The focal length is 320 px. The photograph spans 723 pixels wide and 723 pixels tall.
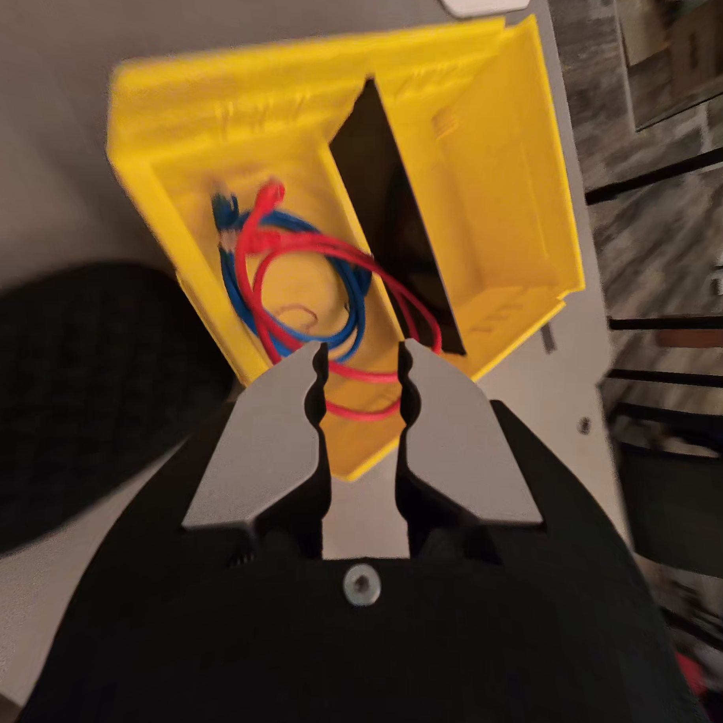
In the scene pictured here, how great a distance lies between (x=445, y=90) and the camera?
0.863ft

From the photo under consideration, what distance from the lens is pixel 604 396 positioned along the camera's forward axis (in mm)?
2062

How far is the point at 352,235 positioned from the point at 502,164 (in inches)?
5.98

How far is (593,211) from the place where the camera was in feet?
5.993

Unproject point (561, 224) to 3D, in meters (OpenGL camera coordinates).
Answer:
(0.177, 0.121, -0.279)

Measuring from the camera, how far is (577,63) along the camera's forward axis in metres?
1.641

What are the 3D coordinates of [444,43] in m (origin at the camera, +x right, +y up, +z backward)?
(0.052, 0.198, -0.198)

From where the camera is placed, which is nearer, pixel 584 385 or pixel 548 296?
pixel 548 296

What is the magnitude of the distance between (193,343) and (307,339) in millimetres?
76

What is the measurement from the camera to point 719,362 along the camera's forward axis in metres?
3.226

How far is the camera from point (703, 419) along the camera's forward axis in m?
1.763

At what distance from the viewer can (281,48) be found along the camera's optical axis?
0.485 ft

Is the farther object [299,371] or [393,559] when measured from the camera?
[299,371]

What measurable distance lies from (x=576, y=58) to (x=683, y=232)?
5.950 ft

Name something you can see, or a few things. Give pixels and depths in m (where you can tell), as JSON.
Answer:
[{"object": "blue cord", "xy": [241, 295]}, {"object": "black divider", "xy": [394, 213], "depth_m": 0.236}, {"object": "red cord", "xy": [315, 279]}, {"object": "yellow bin", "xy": [509, 196], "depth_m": 0.298}]

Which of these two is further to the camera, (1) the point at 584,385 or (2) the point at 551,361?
(1) the point at 584,385

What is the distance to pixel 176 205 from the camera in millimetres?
216

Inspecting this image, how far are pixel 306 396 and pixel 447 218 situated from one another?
1.003ft
